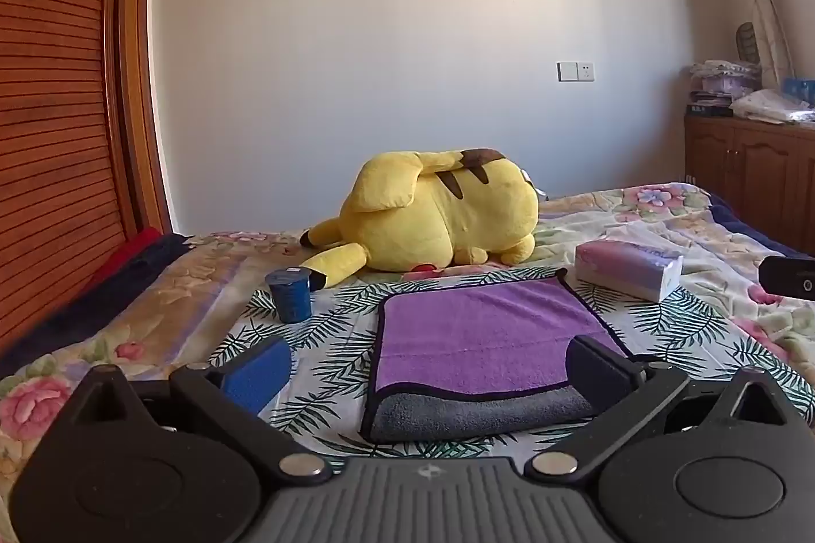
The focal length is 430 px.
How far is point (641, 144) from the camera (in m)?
1.813
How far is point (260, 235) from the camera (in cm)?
105.6
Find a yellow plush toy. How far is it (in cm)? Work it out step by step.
Position in the image: (457, 206)
Opposite edges: (411, 152), (424, 264)
Size in pixels = sqrt((424 - 411)**2 + (264 - 152)**2) = 113 px
Physical size ~ 21.5 cm
Distance = focal length * physical size / size in pixels = 430 * 21.5 / 113 = 81.8 cm
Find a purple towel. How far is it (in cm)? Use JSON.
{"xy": [463, 362], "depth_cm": 46.3}
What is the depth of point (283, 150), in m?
1.765
